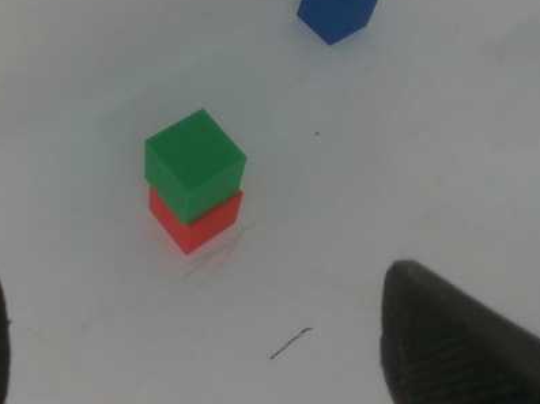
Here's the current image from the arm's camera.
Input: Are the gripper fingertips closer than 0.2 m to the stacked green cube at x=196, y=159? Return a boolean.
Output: false
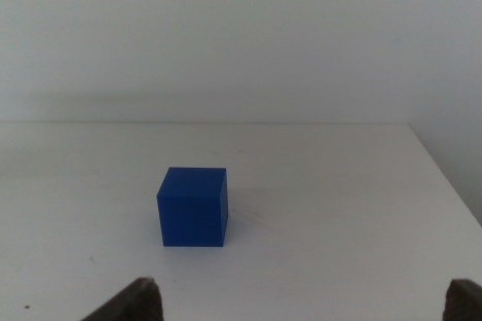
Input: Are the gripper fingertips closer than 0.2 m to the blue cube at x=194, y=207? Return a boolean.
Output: false
